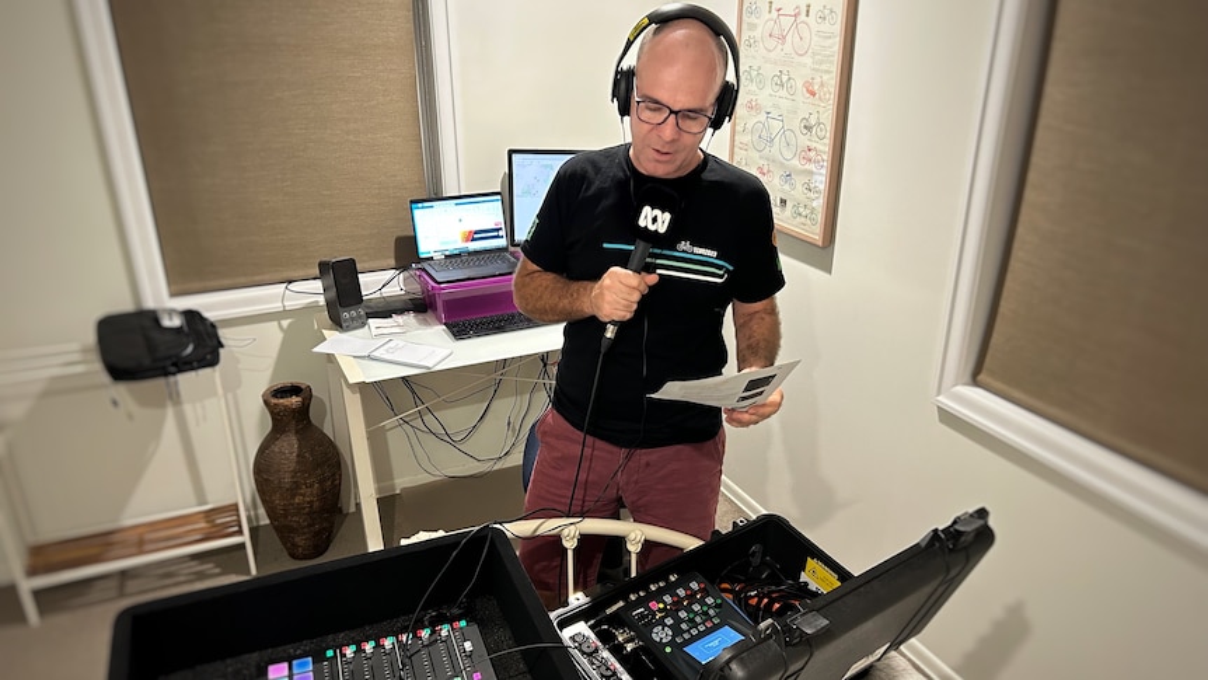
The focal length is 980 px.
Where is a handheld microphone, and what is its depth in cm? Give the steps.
Position in the image: (648, 233)
Opposite edges: (604, 351), (664, 187)
Size in pixels = √((664 - 604)² + (351 - 187)²) = 175 px
Actual size ≈ 29.2 cm
Depth = focal length · actual size / size in pixels = 980 · 29.2 / 175 = 163.5 cm
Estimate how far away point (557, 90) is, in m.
2.904
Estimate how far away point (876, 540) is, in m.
2.441
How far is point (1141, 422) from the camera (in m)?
1.809
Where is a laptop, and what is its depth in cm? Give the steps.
Position in the image: (461, 237)
Opposite edges: (411, 219), (517, 261)
Size in pixels = √((517 - 411)² + (261 - 219)²) = 114 px
Actual size ≈ 32.7 cm
Depth = focal length · actual size / size in pixels = 980 · 32.7 / 114 = 281.1 cm
